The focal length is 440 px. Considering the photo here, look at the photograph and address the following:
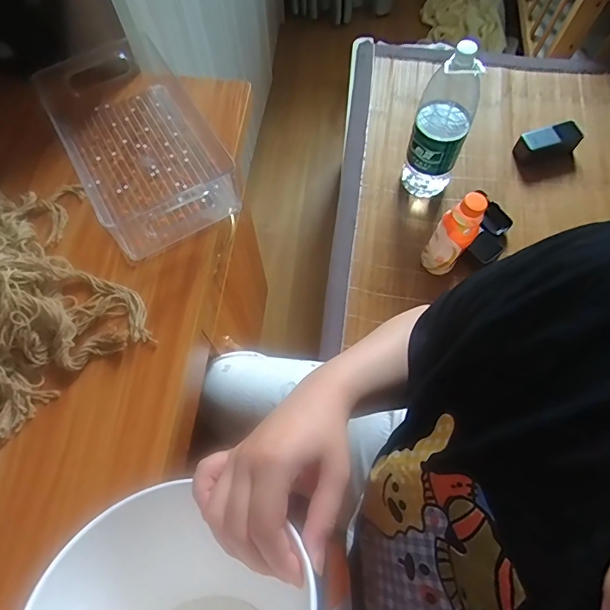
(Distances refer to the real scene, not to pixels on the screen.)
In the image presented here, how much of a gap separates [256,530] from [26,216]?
1.520 ft

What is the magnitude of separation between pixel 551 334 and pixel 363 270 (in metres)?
0.642

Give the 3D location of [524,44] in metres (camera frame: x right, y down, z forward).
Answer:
(0.684, -0.810, 1.355)

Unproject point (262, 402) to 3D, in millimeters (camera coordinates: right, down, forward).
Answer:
(-62, 142, 635)

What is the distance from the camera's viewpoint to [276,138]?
150.9 centimetres

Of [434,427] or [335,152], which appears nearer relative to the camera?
[434,427]

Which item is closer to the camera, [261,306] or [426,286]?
[426,286]

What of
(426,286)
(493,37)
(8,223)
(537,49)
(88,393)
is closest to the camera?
(88,393)

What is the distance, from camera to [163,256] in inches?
19.76

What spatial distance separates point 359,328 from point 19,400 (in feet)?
1.786

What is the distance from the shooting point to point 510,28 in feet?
5.030

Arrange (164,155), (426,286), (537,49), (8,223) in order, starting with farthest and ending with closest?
(537,49)
(426,286)
(164,155)
(8,223)

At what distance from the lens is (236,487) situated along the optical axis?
0.947 feet

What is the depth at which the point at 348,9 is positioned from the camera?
5.519 ft

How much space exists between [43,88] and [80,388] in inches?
14.51

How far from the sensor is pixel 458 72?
687 millimetres

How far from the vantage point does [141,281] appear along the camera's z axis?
0.492 metres

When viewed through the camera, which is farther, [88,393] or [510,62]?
[510,62]

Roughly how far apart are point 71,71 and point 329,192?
941 mm

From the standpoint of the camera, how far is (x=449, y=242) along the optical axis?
76.7 cm

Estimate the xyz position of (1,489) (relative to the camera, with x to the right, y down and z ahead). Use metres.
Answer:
(-0.287, 0.174, 0.411)

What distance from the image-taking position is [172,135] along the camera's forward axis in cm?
57.4

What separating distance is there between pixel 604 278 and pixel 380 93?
926 millimetres
